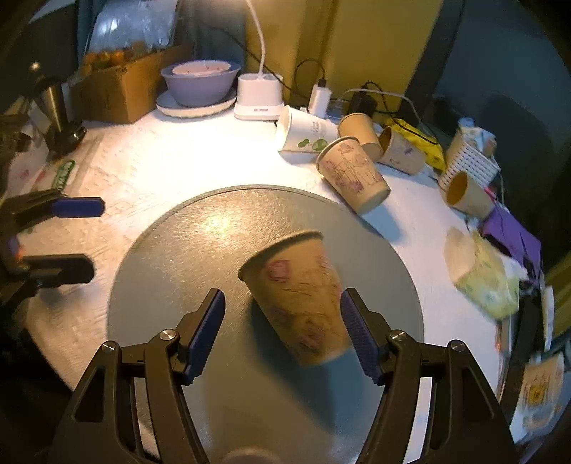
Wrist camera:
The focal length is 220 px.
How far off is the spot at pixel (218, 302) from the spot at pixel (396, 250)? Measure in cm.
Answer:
22.5 cm
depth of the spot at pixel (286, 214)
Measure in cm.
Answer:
25.0 cm
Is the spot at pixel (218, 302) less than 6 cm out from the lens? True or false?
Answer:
false
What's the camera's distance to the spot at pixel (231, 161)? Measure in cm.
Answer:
29.8 cm
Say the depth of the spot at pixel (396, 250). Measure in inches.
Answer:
9.7 in
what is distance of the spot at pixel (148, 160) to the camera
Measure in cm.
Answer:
27.5 cm
